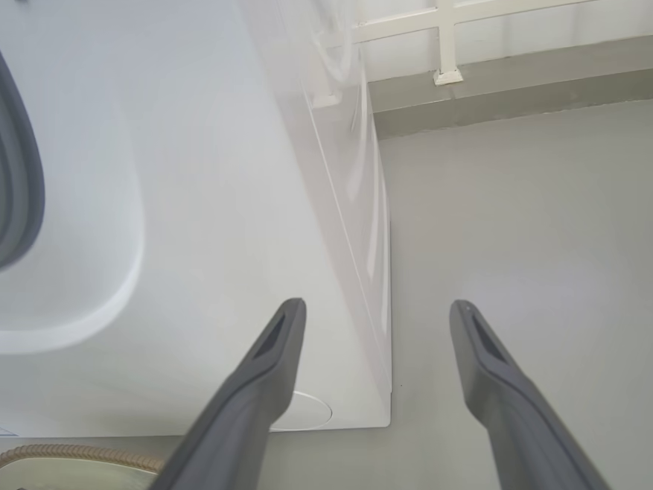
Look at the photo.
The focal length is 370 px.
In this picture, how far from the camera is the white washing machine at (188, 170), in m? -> roughly 0.180 metres
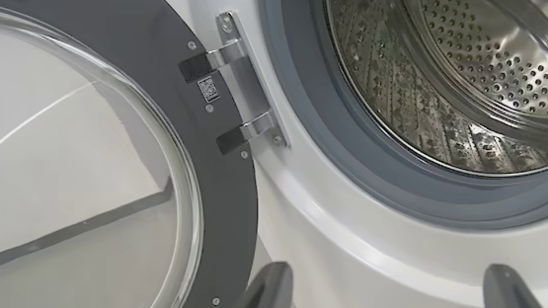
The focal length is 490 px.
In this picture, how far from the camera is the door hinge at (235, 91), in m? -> roughly 0.493 metres
